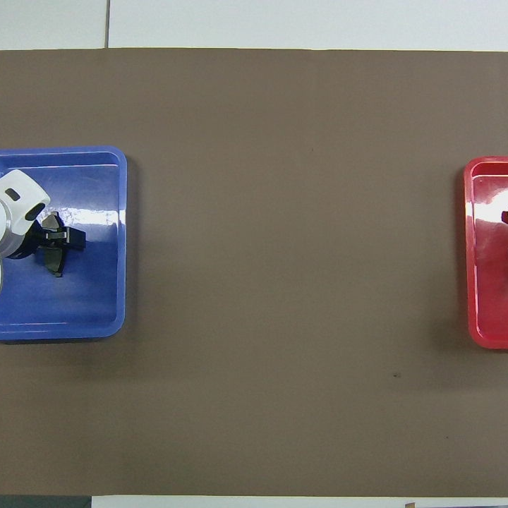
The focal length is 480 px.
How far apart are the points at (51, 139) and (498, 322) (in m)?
0.866
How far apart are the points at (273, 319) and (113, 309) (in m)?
0.278
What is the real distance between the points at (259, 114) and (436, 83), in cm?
33.0
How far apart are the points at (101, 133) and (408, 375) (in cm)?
70.0
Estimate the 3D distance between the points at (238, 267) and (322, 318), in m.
0.174
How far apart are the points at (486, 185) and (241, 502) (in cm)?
69.7
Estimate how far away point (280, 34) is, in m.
0.911
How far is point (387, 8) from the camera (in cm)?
91.7
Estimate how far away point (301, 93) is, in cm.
89.1
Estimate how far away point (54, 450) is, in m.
0.814
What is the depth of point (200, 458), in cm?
81.7
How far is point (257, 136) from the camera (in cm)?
88.4
